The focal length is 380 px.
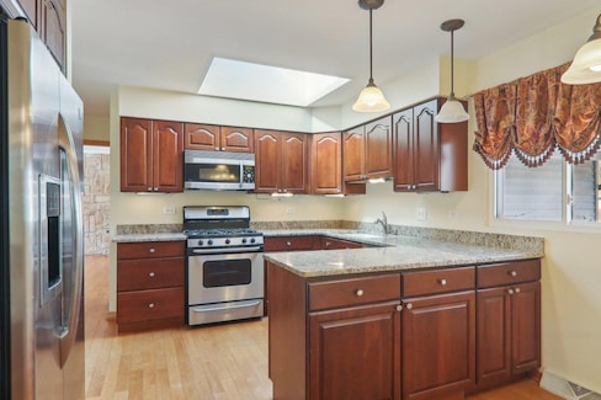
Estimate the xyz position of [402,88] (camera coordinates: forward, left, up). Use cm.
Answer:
(353, -95, 105)

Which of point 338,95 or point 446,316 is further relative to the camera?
point 338,95

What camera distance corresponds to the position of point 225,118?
14.6 ft

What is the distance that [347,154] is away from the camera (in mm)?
4479

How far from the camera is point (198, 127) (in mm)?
4331

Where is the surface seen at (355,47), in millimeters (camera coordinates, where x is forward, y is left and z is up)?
(2964, -431, 1189)

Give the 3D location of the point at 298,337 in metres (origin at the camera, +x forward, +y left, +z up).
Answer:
(2.00, 0.01, -0.72)

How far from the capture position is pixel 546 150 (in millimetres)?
2522

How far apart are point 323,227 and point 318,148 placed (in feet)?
3.55

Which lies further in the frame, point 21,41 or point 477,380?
point 477,380

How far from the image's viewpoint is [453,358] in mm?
2275

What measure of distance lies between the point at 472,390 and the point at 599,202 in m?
1.47

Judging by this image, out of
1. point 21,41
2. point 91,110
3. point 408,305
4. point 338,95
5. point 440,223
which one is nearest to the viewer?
point 21,41

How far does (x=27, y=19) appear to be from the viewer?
1.41 m

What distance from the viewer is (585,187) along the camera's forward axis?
8.12 feet

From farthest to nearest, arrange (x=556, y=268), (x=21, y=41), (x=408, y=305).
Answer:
(x=556, y=268), (x=408, y=305), (x=21, y=41)

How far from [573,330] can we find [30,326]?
9.67 ft

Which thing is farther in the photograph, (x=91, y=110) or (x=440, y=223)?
(x=91, y=110)

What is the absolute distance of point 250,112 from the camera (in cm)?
456

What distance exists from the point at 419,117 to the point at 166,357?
2915 mm

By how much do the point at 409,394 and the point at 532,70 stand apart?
91.9 inches

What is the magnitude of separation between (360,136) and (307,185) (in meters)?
0.94

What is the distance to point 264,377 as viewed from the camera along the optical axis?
275 centimetres
